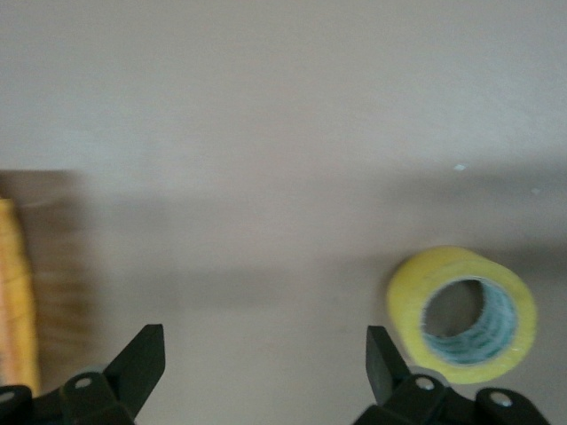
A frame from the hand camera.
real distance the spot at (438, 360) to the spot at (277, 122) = 243 millimeters
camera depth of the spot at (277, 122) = 315 millimeters
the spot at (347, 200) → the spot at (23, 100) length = 320 millimeters
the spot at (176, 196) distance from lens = 329 millimeters
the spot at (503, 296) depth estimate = 272 millimeters
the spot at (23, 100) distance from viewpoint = 326 millimeters
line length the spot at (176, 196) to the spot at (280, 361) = 193 millimeters
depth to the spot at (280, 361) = 343 millimeters
